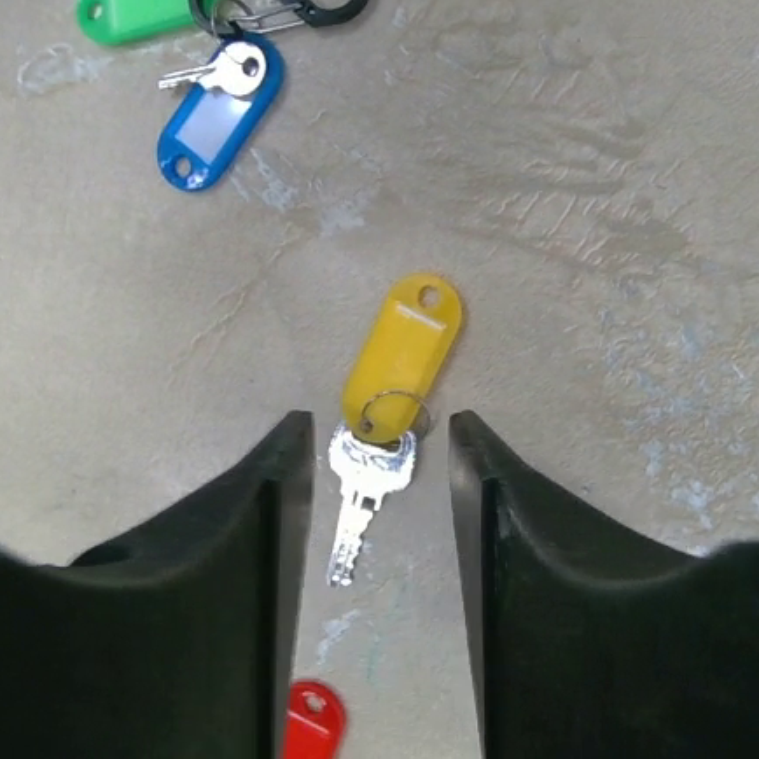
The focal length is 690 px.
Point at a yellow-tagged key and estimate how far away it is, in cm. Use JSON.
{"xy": [418, 320], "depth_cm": 18.8}
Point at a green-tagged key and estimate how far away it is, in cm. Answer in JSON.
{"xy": [135, 0], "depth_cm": 19.7}
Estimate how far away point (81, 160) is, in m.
0.21
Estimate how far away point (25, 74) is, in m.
0.21
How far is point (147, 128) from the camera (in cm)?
20.3
